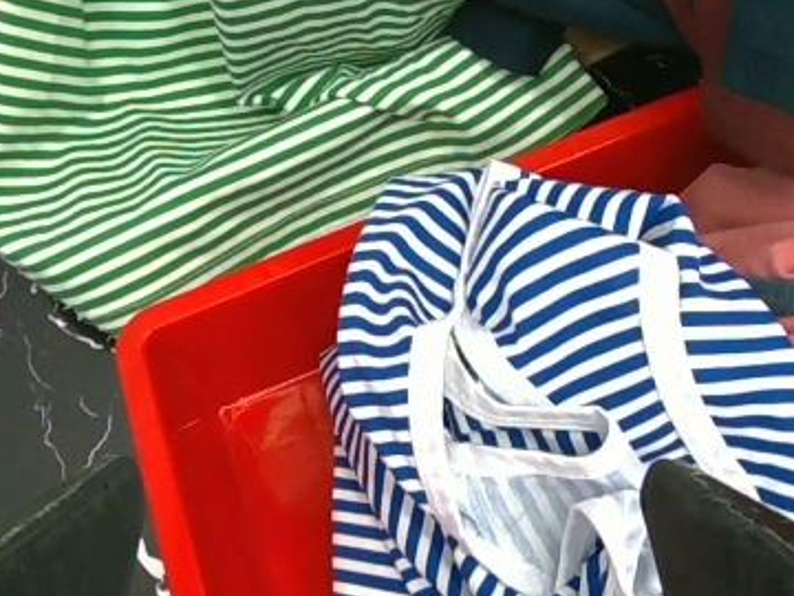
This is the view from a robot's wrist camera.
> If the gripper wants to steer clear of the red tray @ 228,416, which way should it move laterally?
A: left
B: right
B
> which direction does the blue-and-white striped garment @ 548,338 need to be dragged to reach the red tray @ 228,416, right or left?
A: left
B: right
A
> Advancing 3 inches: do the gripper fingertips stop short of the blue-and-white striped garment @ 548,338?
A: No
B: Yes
B
